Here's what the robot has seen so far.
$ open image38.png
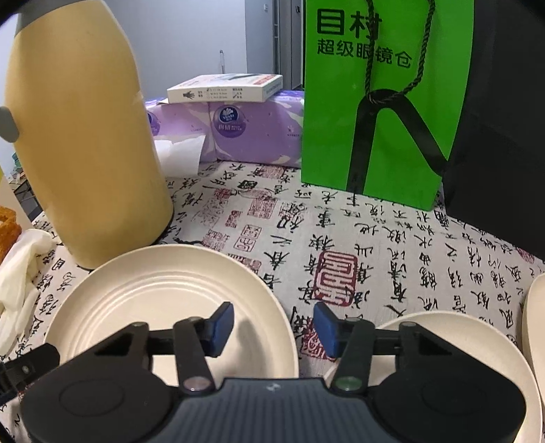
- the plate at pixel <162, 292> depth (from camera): 20.5 cm.
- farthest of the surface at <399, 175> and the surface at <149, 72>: The surface at <149, 72>.
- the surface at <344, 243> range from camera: 24.6 cm.
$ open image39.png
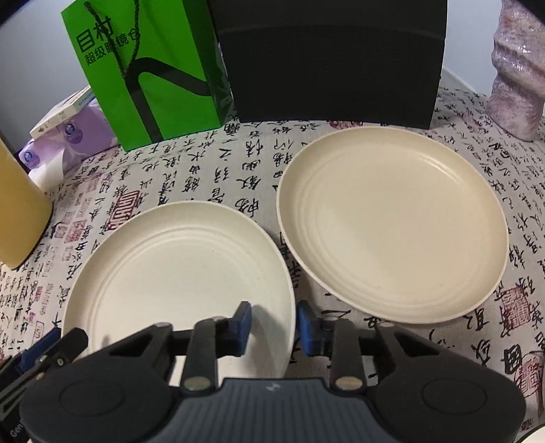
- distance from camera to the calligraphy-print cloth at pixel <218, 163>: 29.1 cm.
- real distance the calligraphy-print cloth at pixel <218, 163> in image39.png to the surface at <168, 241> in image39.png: 12.2 cm.
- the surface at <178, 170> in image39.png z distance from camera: 29.5 cm.
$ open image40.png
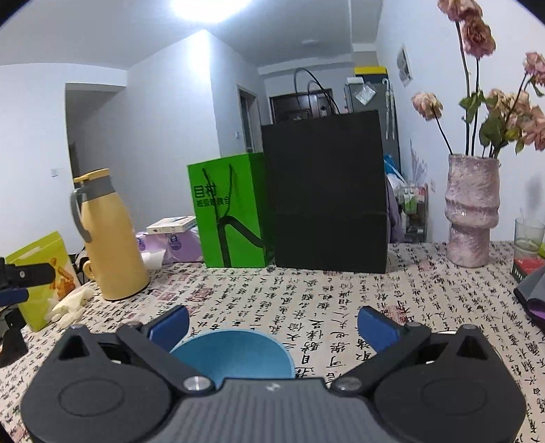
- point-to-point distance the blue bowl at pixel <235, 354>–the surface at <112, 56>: 382.7 cm.
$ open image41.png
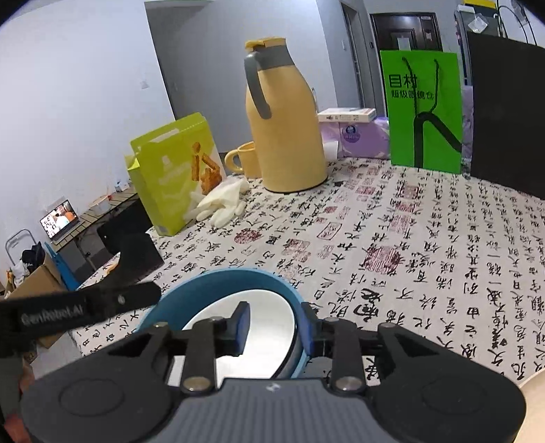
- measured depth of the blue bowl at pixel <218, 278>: 24.6 cm.
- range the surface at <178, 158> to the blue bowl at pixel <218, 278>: 33.7 cm.
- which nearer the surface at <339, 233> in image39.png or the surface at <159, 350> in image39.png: The surface at <159, 350> in image39.png.
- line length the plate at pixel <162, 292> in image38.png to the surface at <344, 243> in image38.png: 17.6 cm.
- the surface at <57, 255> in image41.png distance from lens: 151.7 cm.
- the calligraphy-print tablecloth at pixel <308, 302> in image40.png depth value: 45.8 cm.
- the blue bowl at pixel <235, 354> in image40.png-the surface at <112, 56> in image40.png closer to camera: The blue bowl at pixel <235, 354> in image40.png.
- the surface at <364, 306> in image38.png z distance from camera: 19.3 cm.
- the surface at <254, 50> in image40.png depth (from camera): 354.9 cm.
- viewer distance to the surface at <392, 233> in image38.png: 25.1 cm.
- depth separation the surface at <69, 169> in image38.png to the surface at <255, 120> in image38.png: 16.3 cm.
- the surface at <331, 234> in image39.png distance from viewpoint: 20.8 cm.
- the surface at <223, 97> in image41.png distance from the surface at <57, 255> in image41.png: 295.6 cm.
